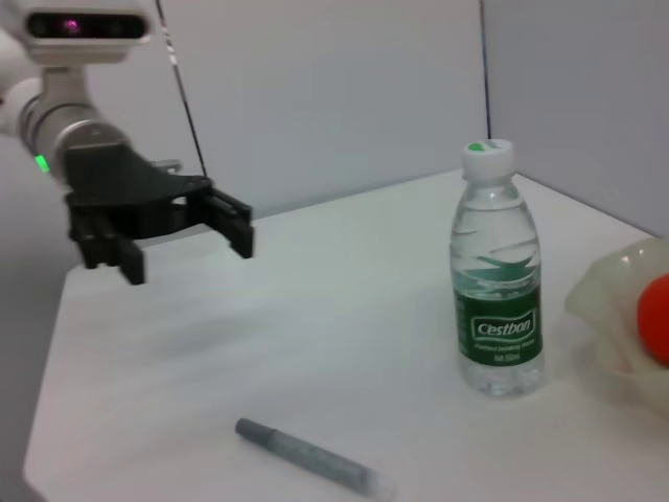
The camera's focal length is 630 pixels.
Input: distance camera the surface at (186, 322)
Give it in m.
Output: Around 0.628 m.
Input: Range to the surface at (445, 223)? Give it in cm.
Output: It's 75.3 cm away.
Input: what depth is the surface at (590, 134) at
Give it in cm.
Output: 69.3 cm from the camera.
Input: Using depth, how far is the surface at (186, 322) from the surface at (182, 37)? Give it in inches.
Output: Approximately 13.8 in.
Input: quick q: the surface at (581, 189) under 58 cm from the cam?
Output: No
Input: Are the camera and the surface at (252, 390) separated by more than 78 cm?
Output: No
